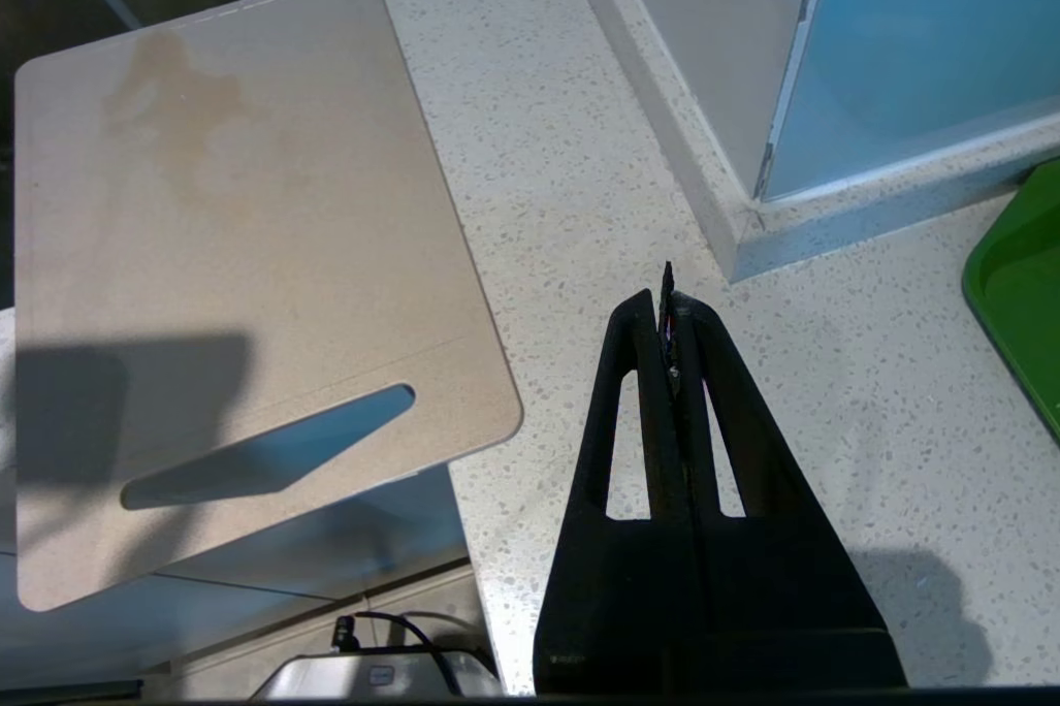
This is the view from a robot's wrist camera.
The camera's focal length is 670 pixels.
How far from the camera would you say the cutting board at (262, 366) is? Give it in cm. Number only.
34.7
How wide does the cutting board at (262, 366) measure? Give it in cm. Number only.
24.6
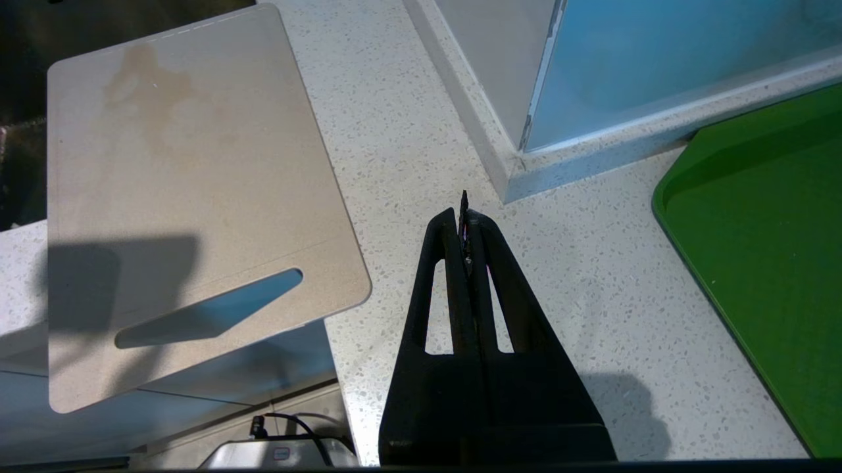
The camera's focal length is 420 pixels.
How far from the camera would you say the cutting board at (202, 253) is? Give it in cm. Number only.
34.8
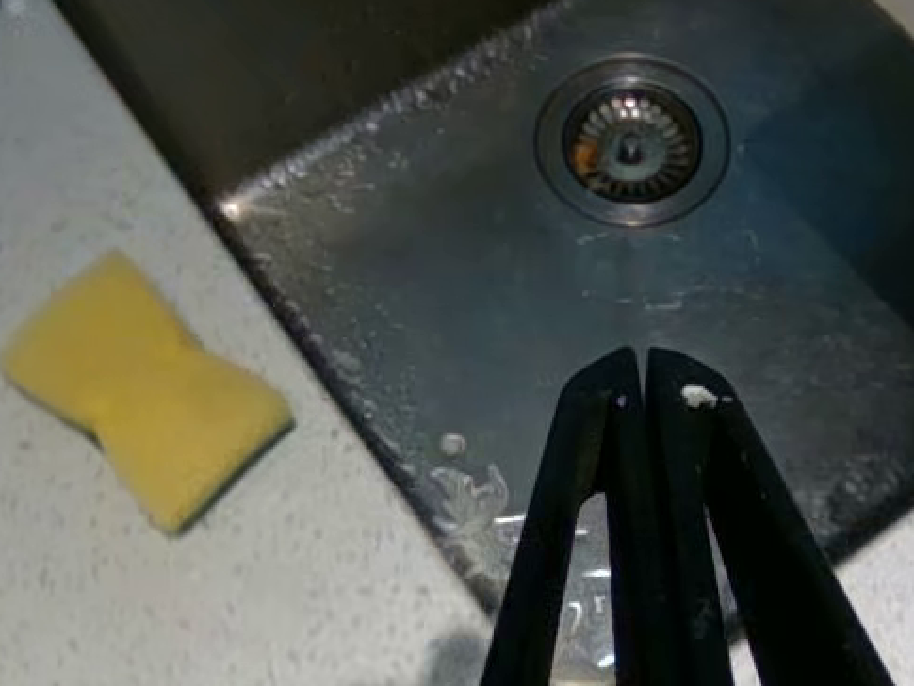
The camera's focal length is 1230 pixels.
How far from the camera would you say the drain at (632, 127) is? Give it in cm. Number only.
73.7
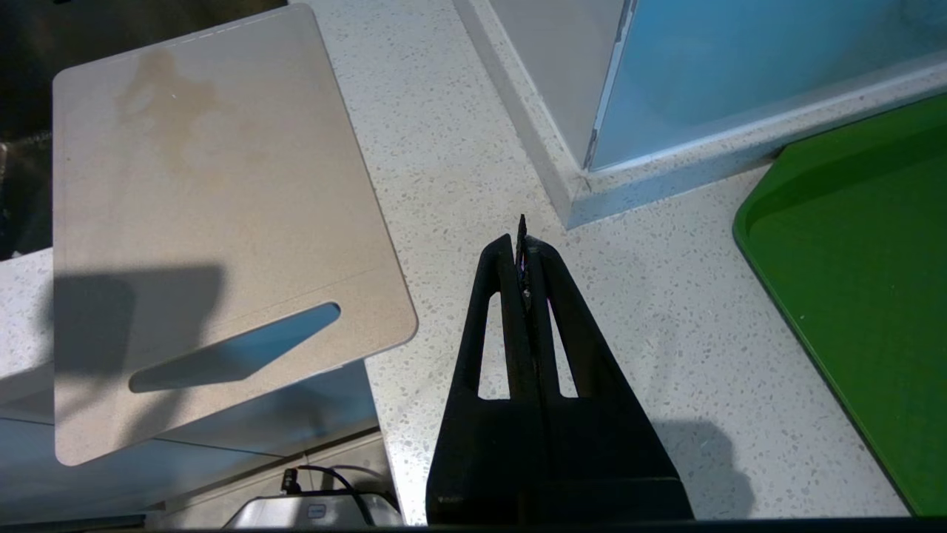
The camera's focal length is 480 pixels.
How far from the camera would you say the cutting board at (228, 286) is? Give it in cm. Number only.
34.8
